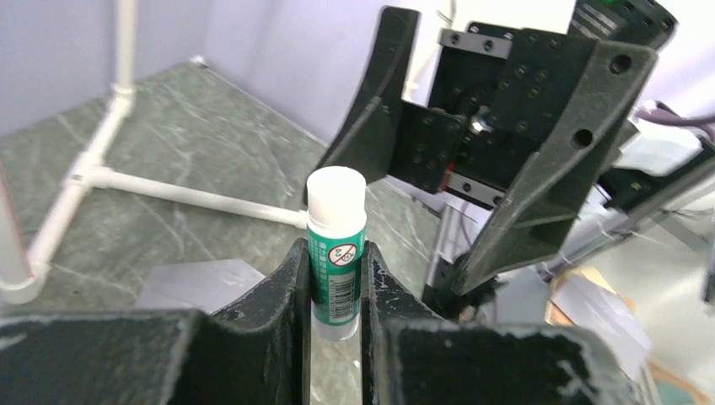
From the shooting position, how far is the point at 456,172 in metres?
0.23

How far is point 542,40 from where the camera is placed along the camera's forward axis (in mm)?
174

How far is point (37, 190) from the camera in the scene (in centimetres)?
51.1

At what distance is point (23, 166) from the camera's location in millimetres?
523

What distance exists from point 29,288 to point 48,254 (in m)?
0.06

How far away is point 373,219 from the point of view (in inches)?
30.42

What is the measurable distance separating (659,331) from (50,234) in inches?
60.60

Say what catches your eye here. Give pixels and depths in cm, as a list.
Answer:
- glue stick (335, 254): 11.8 cm

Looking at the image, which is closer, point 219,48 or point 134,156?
point 134,156

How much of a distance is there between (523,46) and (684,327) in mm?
1371

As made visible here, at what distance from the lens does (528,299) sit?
826 millimetres

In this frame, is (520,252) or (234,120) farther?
(234,120)

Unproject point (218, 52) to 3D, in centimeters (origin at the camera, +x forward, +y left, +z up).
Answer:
(87.2, 33.2, 36.6)

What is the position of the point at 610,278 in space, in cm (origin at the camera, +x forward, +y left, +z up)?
(102.9, -72.6, -20.9)

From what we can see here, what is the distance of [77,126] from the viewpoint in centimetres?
60.4

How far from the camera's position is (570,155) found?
14.9cm

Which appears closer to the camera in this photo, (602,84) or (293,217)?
(602,84)

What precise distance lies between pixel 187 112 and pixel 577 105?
74.4 cm
